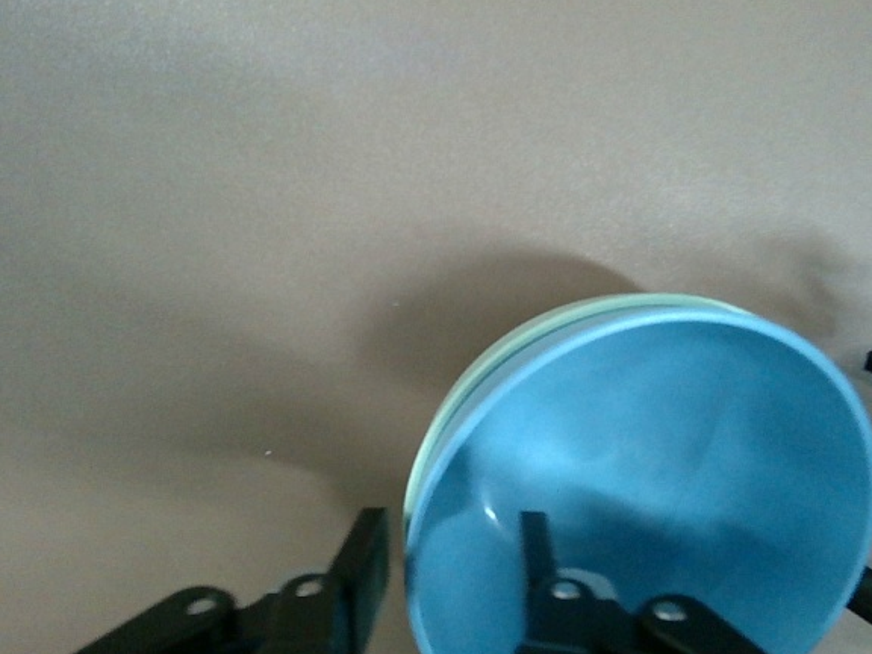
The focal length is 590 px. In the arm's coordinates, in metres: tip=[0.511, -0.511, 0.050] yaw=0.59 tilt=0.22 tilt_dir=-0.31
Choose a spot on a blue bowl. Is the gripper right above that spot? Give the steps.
Blue bowl: at (694, 450)
Going straight down, the gripper lands at: (448, 537)
Error right in the picture ~ 0.084 m
Error up in the picture ~ 0.015 m
Picture right, in the arm's axes = (cos(yaw), sin(yaw)) = (cos(0.59), sin(0.59)) = (0.831, 0.556)
Picture up, in the arm's axes = (-sin(yaw), cos(yaw)) = (-0.556, 0.831)
Move = error right * picture right + error up * picture up = 0.084 * (0.831, 0.556) + 0.015 * (-0.556, 0.831) = (0.061, 0.059) m
Goal = tip + move = (0.511, -0.511) + (0.061, 0.059) = (0.572, -0.452) m
Distance to move = sqrt(0.061**2 + 0.059**2) = 0.085 m
Lined up (within 0.02 m)? 0.085 >= 0.02, so no
